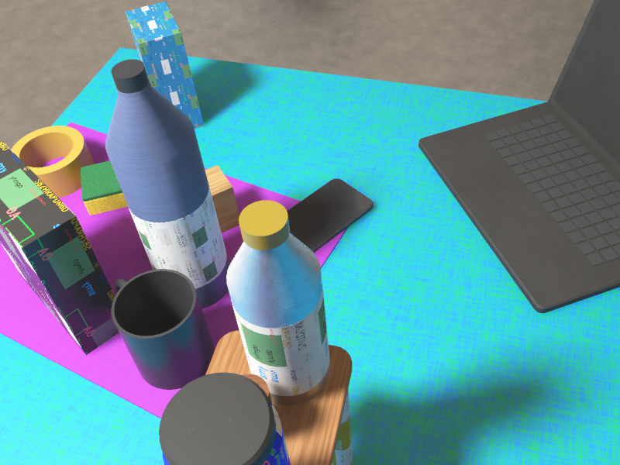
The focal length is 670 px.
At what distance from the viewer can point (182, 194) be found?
2.188 ft

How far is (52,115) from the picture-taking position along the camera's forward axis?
2253 mm

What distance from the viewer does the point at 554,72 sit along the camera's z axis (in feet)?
7.235

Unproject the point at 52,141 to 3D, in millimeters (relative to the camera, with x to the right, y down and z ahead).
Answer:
(-381, -135, 986)

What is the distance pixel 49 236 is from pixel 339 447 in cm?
33.9

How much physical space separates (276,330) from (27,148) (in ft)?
2.231

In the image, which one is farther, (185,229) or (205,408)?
(185,229)

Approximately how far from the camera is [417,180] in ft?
3.028

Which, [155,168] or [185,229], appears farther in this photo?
[185,229]

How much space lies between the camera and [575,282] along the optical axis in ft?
2.540

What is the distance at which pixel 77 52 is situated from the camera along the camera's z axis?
250.7 cm

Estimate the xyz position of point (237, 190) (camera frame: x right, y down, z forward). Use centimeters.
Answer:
(-10.1, -5.9, 93.3)

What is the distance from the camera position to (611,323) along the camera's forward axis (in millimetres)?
748

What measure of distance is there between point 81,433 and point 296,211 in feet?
1.226

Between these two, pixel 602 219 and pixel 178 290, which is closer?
pixel 178 290

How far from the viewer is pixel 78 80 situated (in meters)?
2.378

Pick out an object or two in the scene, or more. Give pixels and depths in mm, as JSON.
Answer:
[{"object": "box", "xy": [165, 57], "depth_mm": 935}, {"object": "bottle", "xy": [166, 183], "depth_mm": 648}, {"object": "laptop", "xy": [549, 175], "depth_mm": 893}]

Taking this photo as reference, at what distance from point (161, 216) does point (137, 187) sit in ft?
0.143
